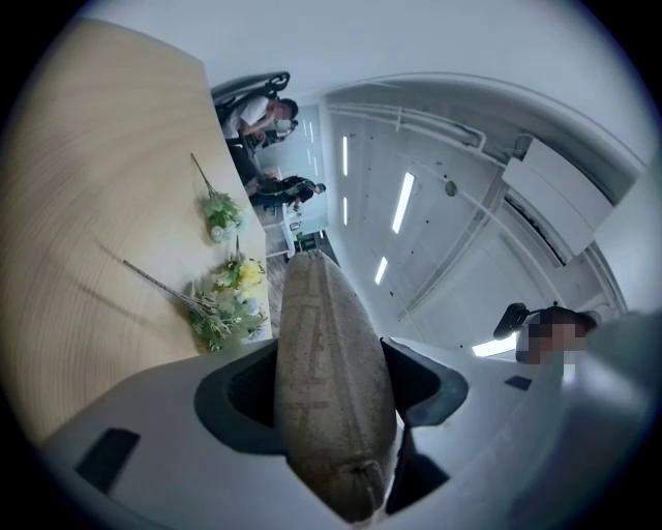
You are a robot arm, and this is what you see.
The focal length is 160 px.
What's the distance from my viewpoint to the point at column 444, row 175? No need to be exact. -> About 7 ft
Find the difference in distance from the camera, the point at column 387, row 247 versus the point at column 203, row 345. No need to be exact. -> About 15 ft
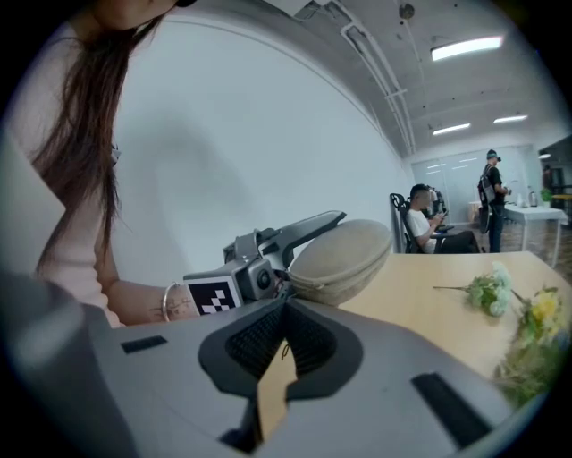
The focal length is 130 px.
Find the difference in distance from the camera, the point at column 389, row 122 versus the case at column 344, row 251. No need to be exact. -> About 7 ft
